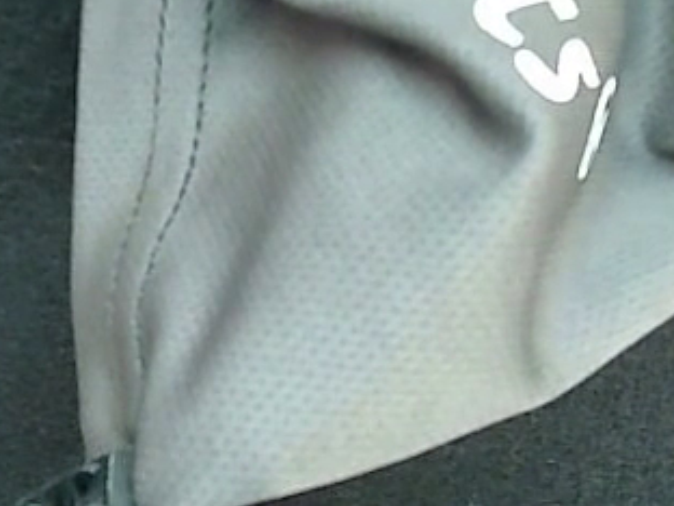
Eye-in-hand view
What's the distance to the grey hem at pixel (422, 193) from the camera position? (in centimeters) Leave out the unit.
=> 13.9
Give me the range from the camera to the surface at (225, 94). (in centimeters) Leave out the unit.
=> 14.7
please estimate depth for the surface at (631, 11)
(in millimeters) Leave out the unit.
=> 163
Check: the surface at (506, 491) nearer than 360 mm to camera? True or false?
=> true
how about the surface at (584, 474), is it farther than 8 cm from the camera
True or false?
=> true
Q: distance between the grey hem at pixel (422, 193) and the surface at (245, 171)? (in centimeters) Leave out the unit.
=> 2.6
